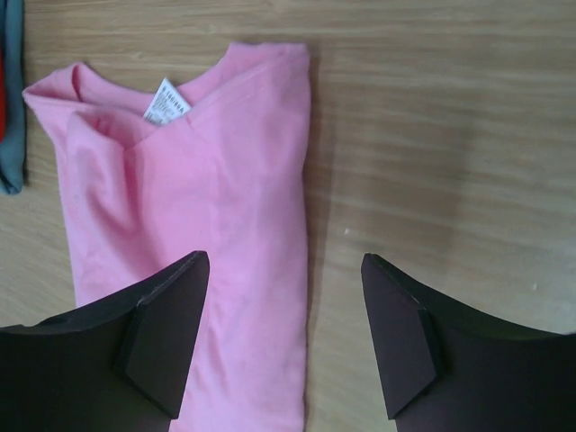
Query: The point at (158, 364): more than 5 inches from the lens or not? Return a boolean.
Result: False
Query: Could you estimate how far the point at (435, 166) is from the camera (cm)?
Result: About 16.7 centimetres.
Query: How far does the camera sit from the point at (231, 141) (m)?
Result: About 0.200 metres.
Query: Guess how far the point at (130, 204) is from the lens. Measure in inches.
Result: About 9.8 inches.
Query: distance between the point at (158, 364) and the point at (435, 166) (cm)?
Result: About 14.2 centimetres.
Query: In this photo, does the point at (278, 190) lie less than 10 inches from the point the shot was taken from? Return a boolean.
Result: True
